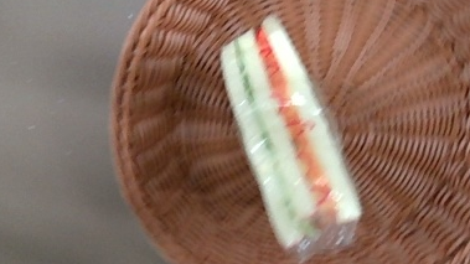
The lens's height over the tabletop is 37 centimeters.
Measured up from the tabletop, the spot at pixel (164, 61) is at 3 centimeters.
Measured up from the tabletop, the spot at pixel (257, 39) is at 3 centimeters.
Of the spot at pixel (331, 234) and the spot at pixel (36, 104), the spot at pixel (331, 234) is higher.
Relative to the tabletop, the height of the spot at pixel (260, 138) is 9 centimeters.
